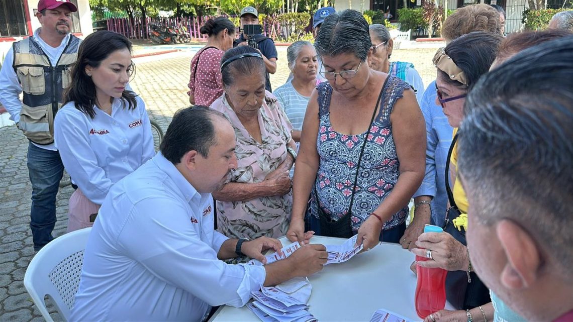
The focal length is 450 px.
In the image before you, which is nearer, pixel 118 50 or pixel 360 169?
pixel 360 169

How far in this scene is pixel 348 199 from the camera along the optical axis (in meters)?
2.26

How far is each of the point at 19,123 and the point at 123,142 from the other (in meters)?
1.49

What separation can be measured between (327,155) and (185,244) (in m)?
0.91

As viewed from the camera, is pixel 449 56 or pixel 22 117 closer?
pixel 449 56

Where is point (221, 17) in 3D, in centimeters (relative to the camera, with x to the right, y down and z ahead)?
(-75, -167, 520)

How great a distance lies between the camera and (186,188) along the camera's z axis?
1891 millimetres

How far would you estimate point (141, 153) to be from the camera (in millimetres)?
3096

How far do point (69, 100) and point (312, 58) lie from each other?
2.04 meters

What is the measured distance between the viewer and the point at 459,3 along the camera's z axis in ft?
80.8

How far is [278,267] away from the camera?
6.25 ft

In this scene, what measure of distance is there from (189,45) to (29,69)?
23.2 meters

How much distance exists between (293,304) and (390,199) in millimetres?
743

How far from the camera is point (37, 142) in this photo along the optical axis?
3.63 m

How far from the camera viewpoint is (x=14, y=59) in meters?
3.74

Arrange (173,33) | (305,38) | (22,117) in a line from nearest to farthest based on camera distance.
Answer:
1. (22,117)
2. (305,38)
3. (173,33)

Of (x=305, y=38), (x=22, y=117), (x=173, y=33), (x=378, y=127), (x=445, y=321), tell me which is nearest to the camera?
(x=445, y=321)

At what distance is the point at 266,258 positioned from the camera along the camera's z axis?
6.78ft

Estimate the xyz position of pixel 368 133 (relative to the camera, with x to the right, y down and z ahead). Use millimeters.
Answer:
(403, -133, 2199)

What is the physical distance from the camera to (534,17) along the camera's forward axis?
18.7 metres

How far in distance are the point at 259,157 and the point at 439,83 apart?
1.10 m

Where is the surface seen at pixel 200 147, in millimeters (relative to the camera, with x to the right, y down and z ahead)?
(-360, -55, 1871)
